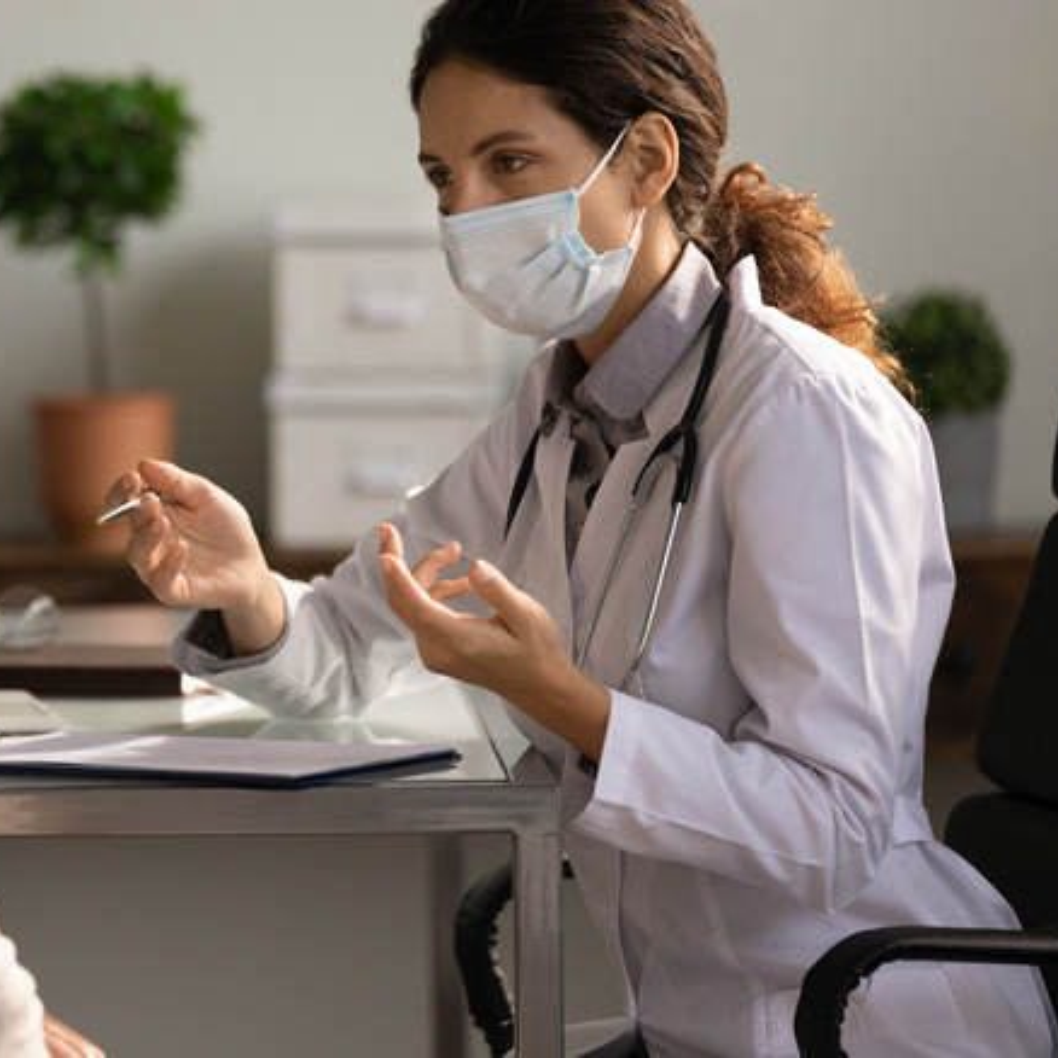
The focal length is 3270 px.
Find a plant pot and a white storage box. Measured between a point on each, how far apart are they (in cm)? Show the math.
Plant pot: pixel (95, 457), depth ≈ 388.1 cm
White storage box: pixel (375, 300), depth ≈ 377.1 cm
Offset across the image ≈ 37.1 cm
Depth offset = 388.1 - 377.1 = 11.0 cm
Total distance = √(offset across the image² + depth offset²) = √(37.1² + 11.0²) = 38.7 cm
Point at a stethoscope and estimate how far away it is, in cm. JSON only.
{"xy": [643, 486], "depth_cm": 230.0}
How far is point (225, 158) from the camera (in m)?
4.033
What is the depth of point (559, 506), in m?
2.409
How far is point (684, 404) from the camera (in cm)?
232.2
